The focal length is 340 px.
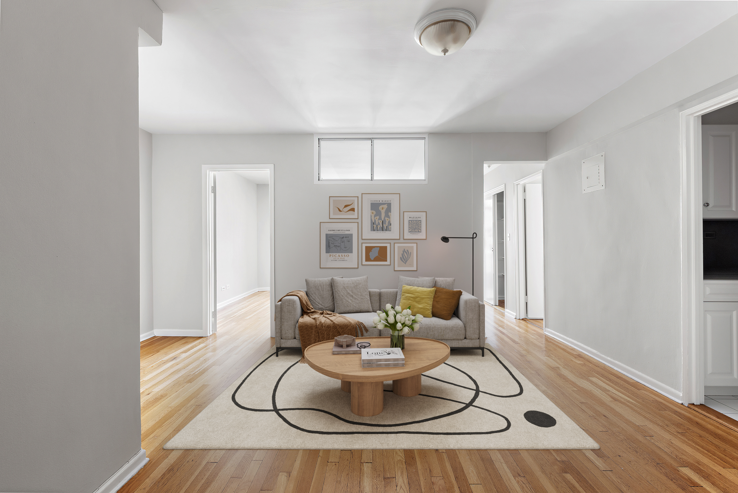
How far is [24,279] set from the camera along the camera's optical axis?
1305 millimetres

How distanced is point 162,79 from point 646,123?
445cm

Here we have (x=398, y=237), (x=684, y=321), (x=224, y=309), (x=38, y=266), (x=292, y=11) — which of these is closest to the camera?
(x=38, y=266)

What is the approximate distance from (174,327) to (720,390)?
6.02 meters

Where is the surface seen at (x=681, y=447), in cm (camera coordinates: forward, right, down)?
(208, 192, 123)

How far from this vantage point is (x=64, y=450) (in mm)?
1448

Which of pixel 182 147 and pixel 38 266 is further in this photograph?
pixel 182 147

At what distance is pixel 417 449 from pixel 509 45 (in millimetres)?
2941

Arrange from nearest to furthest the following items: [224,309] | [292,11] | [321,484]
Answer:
[321,484], [292,11], [224,309]

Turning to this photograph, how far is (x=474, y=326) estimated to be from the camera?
3826mm

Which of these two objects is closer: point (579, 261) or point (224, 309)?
point (579, 261)

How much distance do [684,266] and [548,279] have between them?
209cm

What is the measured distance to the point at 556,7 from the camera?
2174 mm

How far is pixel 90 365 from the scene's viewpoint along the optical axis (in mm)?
1608

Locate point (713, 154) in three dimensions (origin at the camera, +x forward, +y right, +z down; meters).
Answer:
(2.96, 3.02, -0.80)

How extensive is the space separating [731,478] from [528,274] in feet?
12.8

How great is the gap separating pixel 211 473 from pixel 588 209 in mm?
4286

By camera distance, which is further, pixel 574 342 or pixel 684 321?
pixel 574 342

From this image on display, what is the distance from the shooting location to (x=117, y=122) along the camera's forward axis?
5.93ft

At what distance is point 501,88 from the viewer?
3.35 meters

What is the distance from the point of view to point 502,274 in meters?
7.33

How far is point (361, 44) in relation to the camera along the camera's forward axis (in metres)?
2.59

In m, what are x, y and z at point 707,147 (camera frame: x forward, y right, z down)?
(2.98, 2.98, -0.87)
